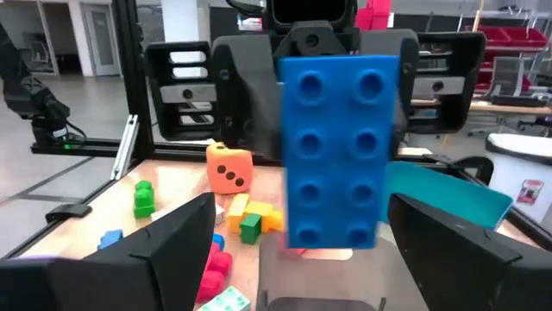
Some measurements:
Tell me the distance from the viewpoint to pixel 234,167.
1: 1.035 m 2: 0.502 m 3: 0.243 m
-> 2
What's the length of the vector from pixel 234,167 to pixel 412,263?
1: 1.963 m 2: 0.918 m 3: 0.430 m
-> 3
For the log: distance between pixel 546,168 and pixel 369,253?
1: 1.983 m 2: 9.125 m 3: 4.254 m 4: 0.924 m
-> 1
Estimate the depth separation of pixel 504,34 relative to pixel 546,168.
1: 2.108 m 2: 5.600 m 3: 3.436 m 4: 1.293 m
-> 1
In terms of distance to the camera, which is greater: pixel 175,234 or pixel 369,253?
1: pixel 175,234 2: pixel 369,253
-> 2
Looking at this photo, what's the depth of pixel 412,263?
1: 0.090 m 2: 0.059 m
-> 1
